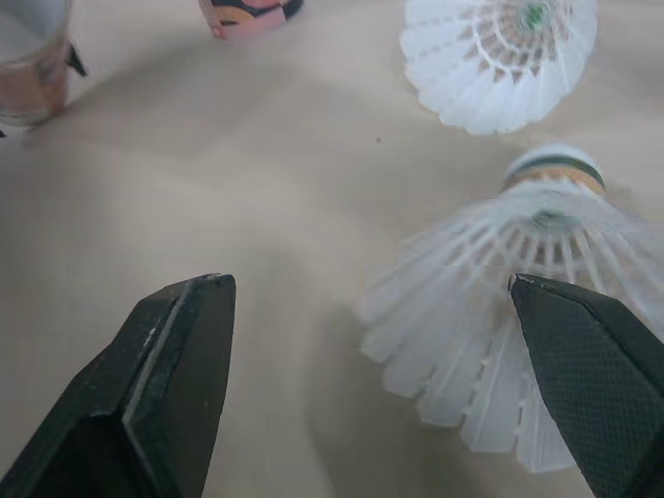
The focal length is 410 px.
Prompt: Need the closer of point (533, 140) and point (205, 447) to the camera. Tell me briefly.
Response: Depth-wise, of point (533, 140) and point (205, 447), the nearer is point (205, 447).

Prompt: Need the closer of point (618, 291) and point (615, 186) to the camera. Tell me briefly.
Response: Depth-wise, of point (618, 291) and point (615, 186), the nearer is point (618, 291).

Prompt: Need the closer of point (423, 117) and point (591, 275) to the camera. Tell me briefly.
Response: Depth-wise, of point (423, 117) and point (591, 275), the nearer is point (591, 275).

